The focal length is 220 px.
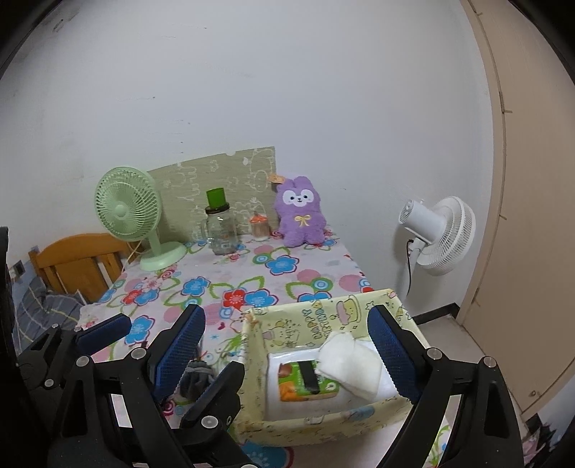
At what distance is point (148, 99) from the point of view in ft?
1.701

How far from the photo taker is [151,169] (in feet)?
2.063

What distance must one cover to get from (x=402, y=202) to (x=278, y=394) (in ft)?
2.573

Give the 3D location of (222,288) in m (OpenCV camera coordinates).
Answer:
(-0.143, 0.093, 0.482)

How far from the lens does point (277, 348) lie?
0.288 metres

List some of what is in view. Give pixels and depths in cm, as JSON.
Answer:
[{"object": "white folded cloth", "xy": [349, 364], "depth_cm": 23.2}, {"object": "yellow cartoon-print box", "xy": [316, 320], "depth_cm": 27.3}, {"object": "green-and-orange packet", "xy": [306, 378], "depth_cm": 23.3}]

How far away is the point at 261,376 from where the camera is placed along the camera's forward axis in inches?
9.43

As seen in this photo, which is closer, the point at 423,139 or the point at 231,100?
the point at 231,100

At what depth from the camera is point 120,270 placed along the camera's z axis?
2.436ft

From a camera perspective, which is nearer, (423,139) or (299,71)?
(299,71)

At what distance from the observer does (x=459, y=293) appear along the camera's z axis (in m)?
1.031

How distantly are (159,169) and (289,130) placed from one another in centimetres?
45.3

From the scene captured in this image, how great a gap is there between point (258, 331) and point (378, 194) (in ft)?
2.201

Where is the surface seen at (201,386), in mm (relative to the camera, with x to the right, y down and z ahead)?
(-110, 181, 233)

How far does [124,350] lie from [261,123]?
700 millimetres

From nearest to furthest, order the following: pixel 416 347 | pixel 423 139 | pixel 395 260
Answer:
pixel 416 347 < pixel 423 139 < pixel 395 260

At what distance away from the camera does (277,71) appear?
0.540 meters

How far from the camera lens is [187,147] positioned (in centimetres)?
61.9
